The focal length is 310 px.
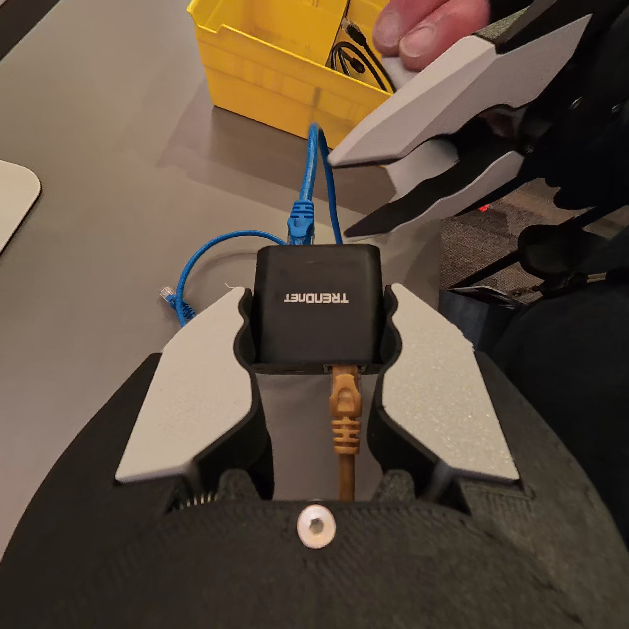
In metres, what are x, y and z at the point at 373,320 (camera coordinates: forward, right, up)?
(0.116, 0.023, -0.002)

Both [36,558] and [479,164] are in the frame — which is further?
[479,164]

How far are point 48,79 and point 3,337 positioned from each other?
317mm

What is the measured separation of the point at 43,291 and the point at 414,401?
35.4 cm

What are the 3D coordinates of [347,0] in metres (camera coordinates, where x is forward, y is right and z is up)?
(0.423, 0.046, 0.434)

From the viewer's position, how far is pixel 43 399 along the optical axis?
0.263 metres

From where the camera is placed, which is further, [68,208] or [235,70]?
[235,70]

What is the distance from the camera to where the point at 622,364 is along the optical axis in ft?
0.759

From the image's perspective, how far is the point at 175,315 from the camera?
308 mm

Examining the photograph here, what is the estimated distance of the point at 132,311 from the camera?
30.1 centimetres

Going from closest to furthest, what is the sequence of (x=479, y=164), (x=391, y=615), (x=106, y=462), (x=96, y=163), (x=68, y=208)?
(x=391, y=615)
(x=106, y=462)
(x=479, y=164)
(x=68, y=208)
(x=96, y=163)

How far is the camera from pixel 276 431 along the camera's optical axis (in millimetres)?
291

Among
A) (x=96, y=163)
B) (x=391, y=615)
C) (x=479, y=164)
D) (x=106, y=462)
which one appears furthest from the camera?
(x=96, y=163)

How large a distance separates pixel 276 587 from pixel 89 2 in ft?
2.198

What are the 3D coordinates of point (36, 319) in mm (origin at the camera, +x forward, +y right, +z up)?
(282, -250, -4)

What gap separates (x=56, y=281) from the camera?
0.972 ft

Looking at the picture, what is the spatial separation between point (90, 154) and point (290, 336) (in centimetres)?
38.4

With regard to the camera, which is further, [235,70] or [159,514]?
[235,70]

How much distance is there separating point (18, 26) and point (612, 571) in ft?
2.176

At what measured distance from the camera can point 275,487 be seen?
0.276 meters

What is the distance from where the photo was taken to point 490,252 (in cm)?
138.2

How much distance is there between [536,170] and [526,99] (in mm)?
62

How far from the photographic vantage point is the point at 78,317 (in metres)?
0.290
